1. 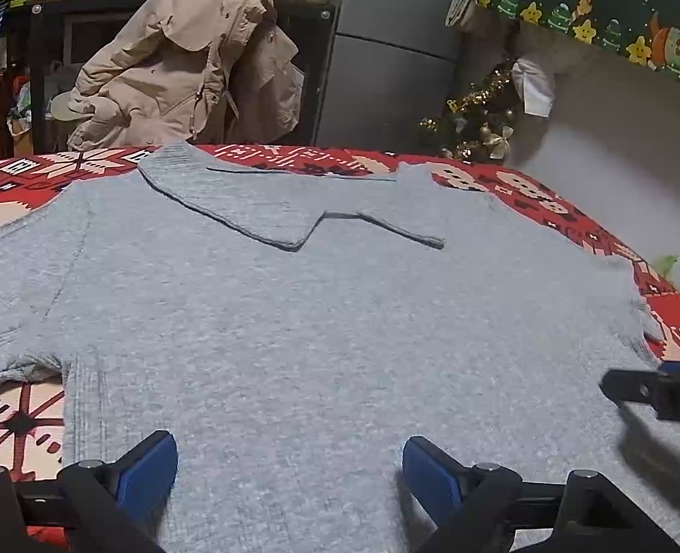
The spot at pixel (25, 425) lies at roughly 6 inches from the camera.
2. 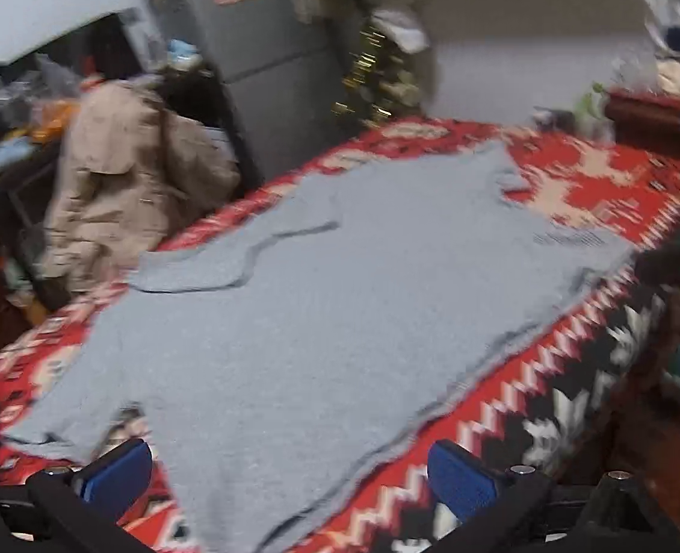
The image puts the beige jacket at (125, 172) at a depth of 38 inches.
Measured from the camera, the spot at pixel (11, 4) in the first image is 38 inches away.
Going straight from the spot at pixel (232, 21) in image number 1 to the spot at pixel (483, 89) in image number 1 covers 38 inches.
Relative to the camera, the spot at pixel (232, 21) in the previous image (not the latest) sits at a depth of 30 inches.
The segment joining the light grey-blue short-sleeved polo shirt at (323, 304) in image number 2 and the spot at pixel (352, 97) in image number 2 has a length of 57 inches.
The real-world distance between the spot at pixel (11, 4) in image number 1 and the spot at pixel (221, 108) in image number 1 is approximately 39 inches.
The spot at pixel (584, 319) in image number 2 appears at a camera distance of 11 inches.
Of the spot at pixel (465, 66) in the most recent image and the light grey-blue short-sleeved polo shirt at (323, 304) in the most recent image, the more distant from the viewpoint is the spot at pixel (465, 66) in the most recent image.
